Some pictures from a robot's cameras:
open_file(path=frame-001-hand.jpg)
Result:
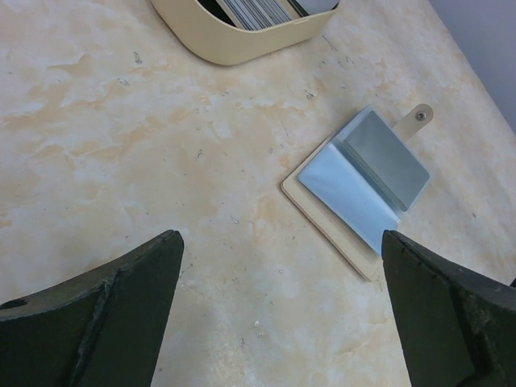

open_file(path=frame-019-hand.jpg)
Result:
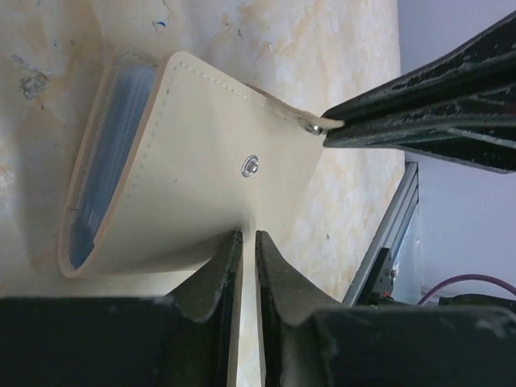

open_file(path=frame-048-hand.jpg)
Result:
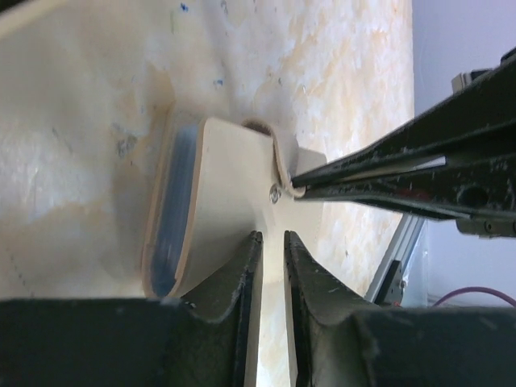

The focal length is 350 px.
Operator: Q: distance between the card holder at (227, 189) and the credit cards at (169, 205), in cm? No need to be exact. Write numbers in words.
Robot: Three centimetres
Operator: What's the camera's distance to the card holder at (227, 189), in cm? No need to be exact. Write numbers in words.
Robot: Thirteen centimetres
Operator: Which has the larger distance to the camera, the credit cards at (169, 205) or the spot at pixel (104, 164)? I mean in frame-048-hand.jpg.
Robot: The credit cards at (169, 205)
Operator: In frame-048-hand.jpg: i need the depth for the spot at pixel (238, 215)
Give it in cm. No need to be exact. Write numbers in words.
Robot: Fourteen centimetres
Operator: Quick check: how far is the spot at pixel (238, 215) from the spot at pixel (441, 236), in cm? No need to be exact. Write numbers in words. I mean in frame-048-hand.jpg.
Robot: Sixty-three centimetres
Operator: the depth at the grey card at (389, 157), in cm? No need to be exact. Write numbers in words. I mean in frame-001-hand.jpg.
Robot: Thirty-two centimetres
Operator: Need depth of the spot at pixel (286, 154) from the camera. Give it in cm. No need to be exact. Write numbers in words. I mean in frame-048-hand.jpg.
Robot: Sixteen centimetres
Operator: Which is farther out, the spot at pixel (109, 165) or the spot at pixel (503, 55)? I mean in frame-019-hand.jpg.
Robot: The spot at pixel (109, 165)
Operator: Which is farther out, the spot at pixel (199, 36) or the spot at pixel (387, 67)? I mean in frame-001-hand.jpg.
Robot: The spot at pixel (387, 67)
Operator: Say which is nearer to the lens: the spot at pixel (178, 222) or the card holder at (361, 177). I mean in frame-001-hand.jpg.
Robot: The spot at pixel (178, 222)
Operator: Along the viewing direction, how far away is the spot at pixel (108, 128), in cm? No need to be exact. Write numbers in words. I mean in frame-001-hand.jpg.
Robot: Twenty-two centimetres
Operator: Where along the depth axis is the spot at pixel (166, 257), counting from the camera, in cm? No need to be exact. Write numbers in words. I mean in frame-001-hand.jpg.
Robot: Thirteen centimetres
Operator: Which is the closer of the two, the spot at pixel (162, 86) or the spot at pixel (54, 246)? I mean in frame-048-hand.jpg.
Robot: The spot at pixel (54, 246)
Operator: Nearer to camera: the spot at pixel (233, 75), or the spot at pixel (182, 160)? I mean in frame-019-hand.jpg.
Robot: The spot at pixel (182, 160)
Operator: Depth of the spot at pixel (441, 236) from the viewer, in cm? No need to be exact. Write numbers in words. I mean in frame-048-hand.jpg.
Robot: Sixty-six centimetres
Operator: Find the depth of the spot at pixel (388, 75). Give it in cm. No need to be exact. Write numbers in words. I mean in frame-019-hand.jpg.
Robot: Forty-two centimetres
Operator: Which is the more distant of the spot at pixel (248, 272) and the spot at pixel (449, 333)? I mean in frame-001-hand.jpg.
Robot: The spot at pixel (248, 272)
